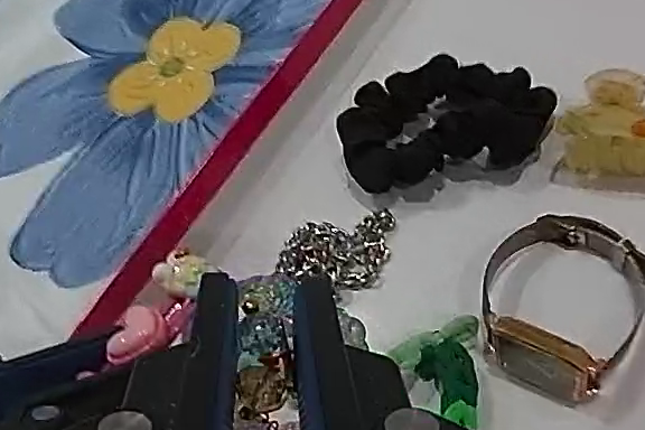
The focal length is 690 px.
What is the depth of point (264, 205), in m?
0.300
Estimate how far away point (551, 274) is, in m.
0.218
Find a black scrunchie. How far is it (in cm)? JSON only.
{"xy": [480, 109], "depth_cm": 25.1}
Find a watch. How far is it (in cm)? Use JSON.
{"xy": [543, 362], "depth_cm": 18.3}
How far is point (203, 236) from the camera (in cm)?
29.7
